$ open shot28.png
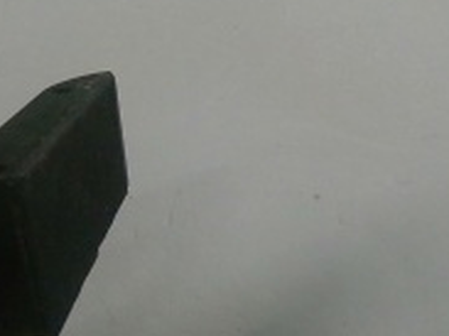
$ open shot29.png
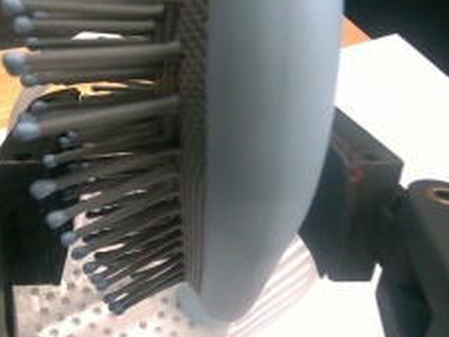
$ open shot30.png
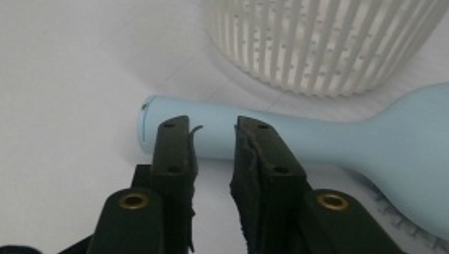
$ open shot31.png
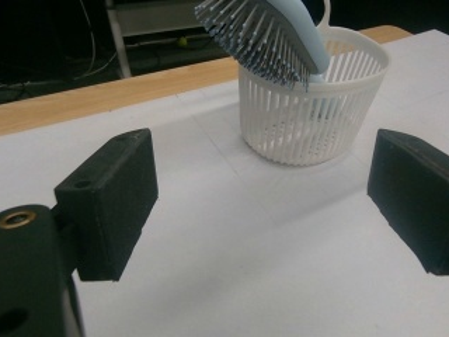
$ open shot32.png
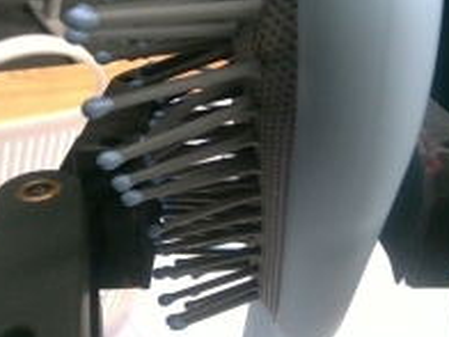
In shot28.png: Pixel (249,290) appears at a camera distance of 0.136 m.
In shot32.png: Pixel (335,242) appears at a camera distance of 0.077 m.
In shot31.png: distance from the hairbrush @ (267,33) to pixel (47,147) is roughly 0.247 m
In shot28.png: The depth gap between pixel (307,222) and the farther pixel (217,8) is 0.068 m.
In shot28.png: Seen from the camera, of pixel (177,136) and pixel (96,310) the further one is pixel (177,136).
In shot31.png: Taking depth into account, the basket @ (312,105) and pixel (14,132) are 0.328 m apart.
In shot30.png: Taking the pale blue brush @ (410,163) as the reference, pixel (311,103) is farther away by 0.059 m.
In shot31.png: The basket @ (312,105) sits 0.237 m from the camera.
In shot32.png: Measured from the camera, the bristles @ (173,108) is 0.083 m away.
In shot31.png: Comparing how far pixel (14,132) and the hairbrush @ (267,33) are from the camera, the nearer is the hairbrush @ (267,33).
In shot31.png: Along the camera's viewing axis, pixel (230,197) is 0.269 m out.
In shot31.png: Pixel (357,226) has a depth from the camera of 0.247 m.
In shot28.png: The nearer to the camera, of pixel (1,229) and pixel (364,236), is pixel (1,229).
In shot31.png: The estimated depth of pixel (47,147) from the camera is 0.310 m.
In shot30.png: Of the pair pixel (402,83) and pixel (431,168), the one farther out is pixel (402,83).
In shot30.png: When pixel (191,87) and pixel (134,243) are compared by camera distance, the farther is pixel (191,87).
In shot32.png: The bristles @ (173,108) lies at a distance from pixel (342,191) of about 0.032 m.
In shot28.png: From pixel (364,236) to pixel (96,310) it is 0.072 m.
